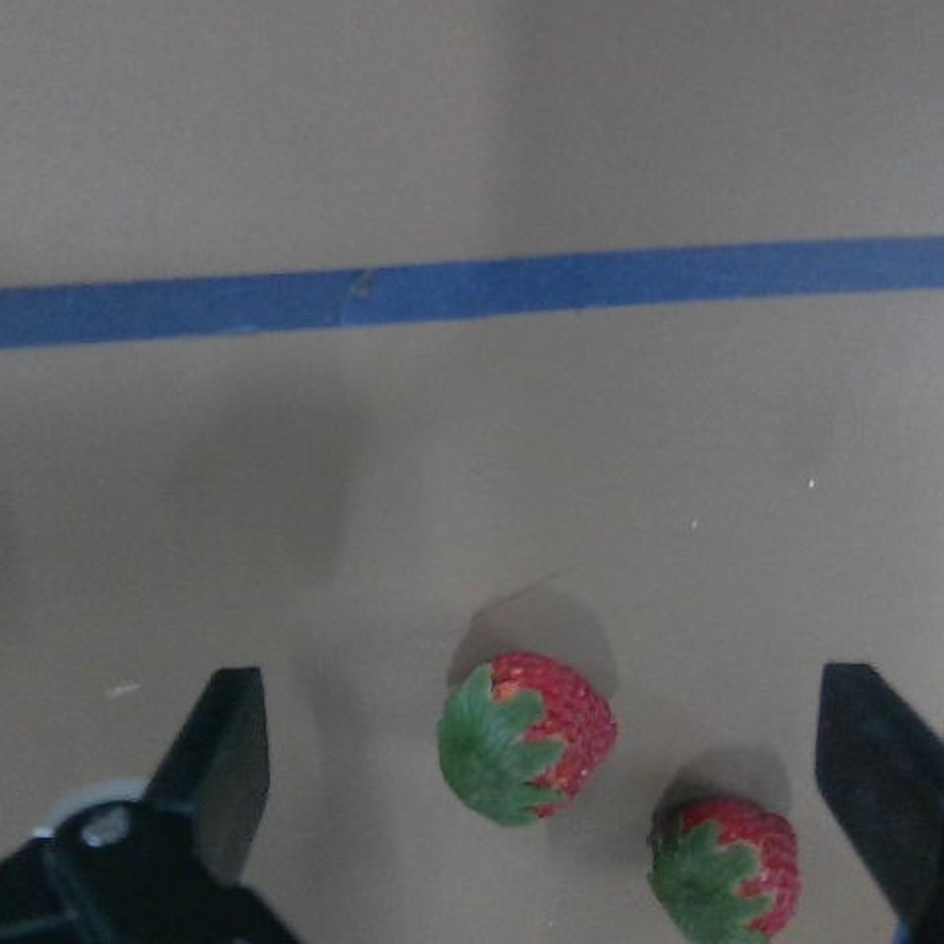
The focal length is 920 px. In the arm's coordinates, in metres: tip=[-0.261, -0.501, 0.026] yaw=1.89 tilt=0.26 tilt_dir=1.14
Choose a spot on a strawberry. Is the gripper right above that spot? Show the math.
Strawberry: pixel (525, 732)
Going straight down, the gripper lands at: (505, 609)
Gap right in the image ≈ -0.003 m
Gap up in the image ≈ -0.011 m
Image right, in the arm's axes = (cos(yaw), sin(yaw)) = (cos(1.89), sin(1.89)) = (-0.314, 0.949)
Image up, in the arm's axes = (-sin(yaw), cos(yaw)) = (-0.949, -0.314)
Move = gap right × image right + gap up × image up = -0.003 × (-0.314, 0.949) + (-0.011) × (-0.949, -0.314) = (0.011, 0.001) m
Goal = tip + move = (-0.261, -0.501) + (0.011, 0.001) = (-0.250, -0.500) m
Length of the move = √(0.011² + 0.001²) = 0.011 m
Lined up (within 0.02 m)? 0.011 < 0.02, so yes
